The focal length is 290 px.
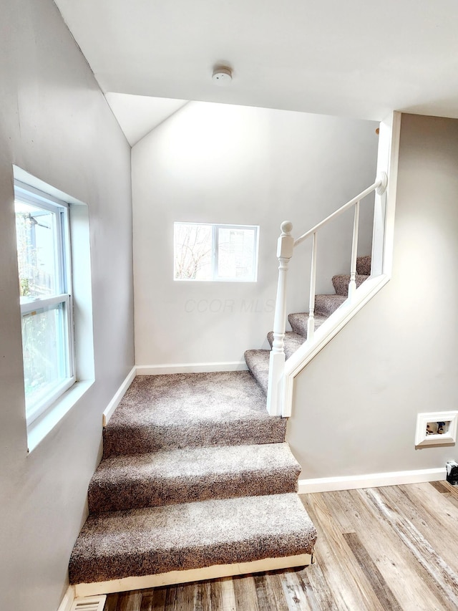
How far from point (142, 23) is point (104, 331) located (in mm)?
1499

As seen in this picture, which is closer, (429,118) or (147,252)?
(429,118)

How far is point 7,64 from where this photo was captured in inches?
32.6

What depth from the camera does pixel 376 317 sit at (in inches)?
76.0

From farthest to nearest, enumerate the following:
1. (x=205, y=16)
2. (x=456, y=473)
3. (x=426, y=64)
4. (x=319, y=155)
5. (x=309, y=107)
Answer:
(x=319, y=155)
(x=456, y=473)
(x=309, y=107)
(x=426, y=64)
(x=205, y=16)

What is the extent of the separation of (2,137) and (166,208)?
1.77 m

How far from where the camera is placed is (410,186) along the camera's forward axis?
188 centimetres

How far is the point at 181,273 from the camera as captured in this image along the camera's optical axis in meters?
2.68

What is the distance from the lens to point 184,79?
156 centimetres

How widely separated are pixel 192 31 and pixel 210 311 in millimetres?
1926

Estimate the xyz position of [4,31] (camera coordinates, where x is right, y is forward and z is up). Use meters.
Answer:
(-0.63, 0.81, 0.77)

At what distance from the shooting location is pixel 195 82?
158cm

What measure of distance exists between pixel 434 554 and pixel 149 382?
216cm

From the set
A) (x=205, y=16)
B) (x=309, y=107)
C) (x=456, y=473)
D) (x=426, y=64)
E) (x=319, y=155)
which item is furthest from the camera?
(x=319, y=155)

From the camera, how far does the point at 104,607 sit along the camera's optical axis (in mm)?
1299

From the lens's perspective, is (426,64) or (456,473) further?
(456,473)

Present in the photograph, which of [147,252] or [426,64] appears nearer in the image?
[426,64]

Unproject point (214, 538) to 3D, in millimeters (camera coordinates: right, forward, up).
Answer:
(-73, 1422, -1156)

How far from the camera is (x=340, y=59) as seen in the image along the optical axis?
136 centimetres

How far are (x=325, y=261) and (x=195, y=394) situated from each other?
1.75 metres

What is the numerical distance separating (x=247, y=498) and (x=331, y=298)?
1690mm

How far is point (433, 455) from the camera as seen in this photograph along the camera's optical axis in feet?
7.04

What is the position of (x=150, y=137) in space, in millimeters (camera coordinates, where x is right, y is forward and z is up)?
(-668, 2438, 1427)
